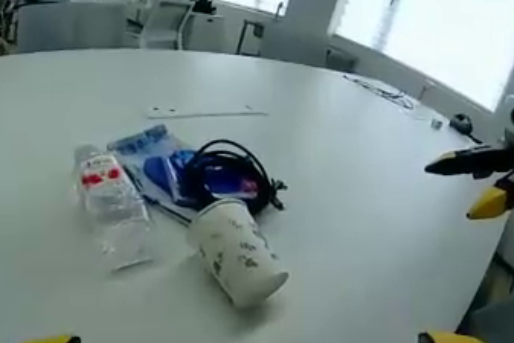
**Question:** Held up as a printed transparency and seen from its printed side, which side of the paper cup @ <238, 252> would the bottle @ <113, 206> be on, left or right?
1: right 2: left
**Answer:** 2

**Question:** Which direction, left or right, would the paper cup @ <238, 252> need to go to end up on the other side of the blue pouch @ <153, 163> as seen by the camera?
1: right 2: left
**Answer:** 2

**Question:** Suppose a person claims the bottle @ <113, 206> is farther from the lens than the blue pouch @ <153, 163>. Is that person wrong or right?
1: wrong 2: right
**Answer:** 1

